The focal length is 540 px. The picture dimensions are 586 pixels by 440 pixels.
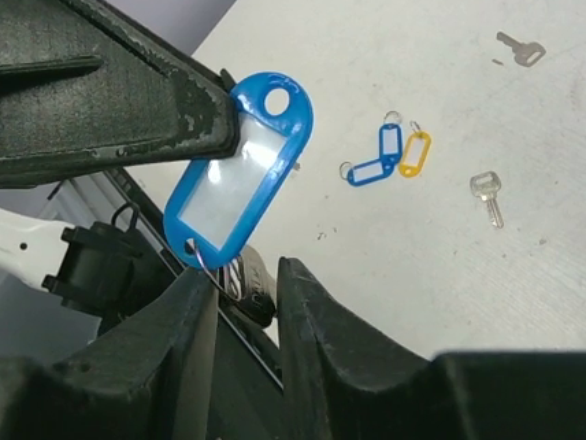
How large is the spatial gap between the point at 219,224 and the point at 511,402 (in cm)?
9.8

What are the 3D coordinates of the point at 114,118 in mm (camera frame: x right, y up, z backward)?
(-41, 24, -122)

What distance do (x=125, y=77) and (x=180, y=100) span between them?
15 mm

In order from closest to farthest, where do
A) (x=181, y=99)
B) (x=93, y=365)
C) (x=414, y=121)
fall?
(x=93, y=365) → (x=181, y=99) → (x=414, y=121)

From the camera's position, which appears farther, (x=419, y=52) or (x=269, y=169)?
(x=419, y=52)

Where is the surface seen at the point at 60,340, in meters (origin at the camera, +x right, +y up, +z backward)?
(-0.296, -0.153, -0.672)

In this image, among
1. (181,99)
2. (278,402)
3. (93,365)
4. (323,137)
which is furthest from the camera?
(323,137)

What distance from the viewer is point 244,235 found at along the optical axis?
4.94 inches

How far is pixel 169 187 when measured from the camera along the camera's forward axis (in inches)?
26.91

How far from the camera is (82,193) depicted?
0.765m

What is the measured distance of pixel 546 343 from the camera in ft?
1.368

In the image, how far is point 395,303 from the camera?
485mm

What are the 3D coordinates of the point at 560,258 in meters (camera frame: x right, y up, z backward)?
(0.208, -0.029, -0.433)

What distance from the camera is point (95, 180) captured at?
0.762 metres

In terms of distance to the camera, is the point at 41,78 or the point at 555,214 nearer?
the point at 41,78

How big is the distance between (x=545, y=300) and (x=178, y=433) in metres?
0.420

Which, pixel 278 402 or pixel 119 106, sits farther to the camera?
pixel 278 402

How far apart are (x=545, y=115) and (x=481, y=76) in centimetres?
7.6

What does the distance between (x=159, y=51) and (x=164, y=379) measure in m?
0.079

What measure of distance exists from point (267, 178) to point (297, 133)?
1.2cm

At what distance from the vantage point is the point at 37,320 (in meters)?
0.710

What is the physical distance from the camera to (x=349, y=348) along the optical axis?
84mm

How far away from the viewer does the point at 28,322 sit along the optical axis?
2.352ft
